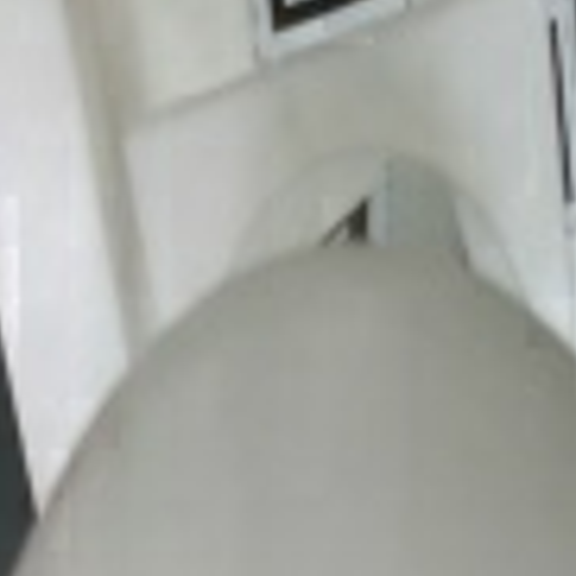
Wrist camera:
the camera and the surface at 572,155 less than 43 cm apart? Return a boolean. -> true
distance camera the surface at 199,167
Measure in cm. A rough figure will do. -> ~13 cm
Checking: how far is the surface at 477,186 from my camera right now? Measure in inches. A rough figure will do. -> ~5 in
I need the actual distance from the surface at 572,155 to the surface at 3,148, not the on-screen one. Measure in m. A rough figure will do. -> ~0.10 m
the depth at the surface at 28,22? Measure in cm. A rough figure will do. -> ~16 cm
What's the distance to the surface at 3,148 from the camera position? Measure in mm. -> ~163 mm
